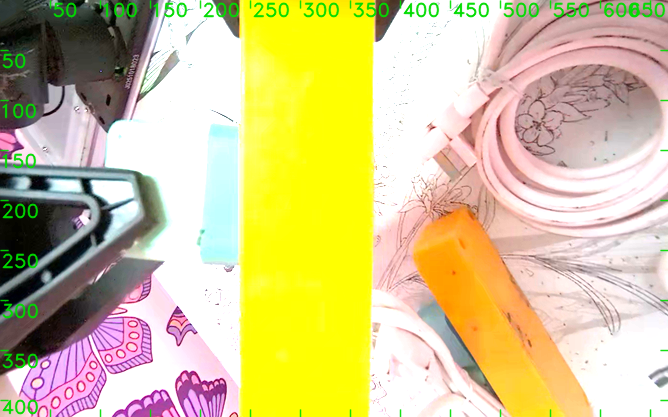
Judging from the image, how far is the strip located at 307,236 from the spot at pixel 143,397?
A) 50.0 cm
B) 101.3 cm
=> A
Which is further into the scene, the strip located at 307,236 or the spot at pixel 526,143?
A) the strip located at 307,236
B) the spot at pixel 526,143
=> B
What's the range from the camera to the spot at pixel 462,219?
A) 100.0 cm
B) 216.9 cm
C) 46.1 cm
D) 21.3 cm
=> D
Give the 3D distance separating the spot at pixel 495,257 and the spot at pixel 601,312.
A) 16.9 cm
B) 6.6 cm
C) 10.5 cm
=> B
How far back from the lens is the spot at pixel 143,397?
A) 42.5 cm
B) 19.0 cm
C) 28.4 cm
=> A
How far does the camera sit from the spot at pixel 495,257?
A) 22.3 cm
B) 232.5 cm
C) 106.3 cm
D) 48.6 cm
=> A
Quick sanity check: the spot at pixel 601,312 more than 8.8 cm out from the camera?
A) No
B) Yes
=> B
